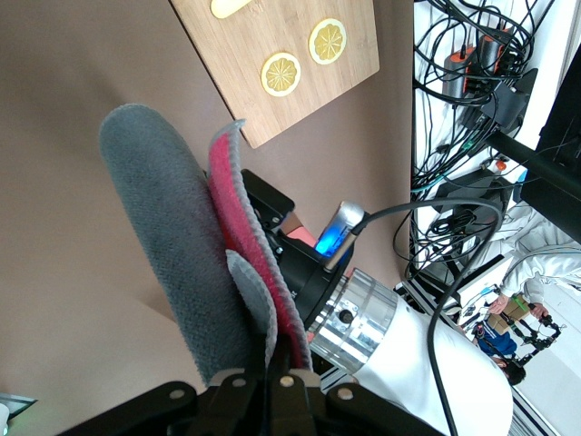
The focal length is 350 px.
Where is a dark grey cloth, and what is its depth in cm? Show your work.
Position in the image: (158, 177)
Opposite edges: (146, 253), (217, 221)
Size in the image = √((217 - 146)² + (253 - 221)²) = 78 px
Real size ≈ 3.7 cm
Depth = focal length · real size / size in the image = 350 · 3.7 / 78 = 16.6 cm
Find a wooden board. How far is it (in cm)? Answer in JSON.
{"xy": [234, 44], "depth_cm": 42.1}
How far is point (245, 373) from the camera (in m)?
0.12
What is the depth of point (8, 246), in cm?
45.9
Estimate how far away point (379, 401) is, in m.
0.11
